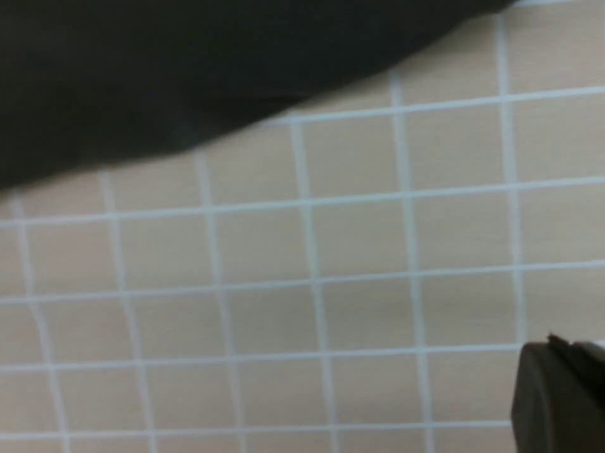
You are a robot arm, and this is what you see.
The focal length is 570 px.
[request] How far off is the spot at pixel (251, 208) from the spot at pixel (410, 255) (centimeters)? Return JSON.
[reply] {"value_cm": 7.7}
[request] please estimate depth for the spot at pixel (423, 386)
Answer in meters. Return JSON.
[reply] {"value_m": 0.270}
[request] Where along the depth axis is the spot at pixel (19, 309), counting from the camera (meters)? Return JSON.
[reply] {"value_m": 0.296}
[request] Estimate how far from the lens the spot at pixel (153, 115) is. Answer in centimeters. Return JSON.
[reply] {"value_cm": 26.9}
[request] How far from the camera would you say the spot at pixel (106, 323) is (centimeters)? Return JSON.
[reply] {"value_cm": 29.0}
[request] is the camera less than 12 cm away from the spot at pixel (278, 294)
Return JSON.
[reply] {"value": false}
